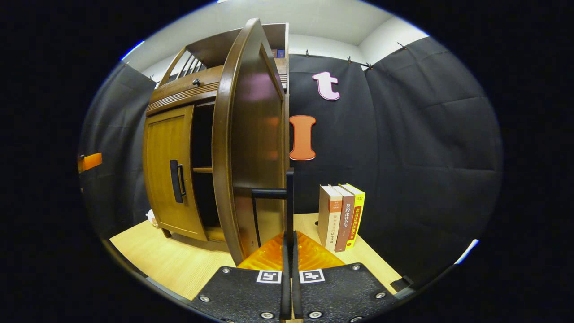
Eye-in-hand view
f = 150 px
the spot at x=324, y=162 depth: 36.5 in.
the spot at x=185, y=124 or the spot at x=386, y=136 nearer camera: The spot at x=185, y=124.
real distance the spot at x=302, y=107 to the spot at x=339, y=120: 10.9 in.
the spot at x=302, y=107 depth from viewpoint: 35.0 in.
